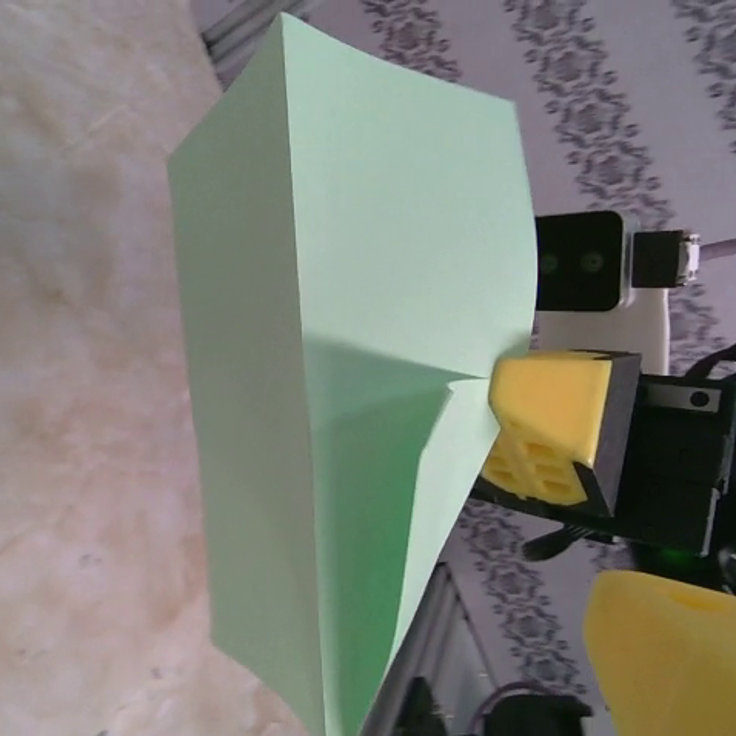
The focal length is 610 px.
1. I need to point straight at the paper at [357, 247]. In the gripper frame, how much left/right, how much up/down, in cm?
1.7 to the right, 3.6 up
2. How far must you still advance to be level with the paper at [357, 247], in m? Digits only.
0.074
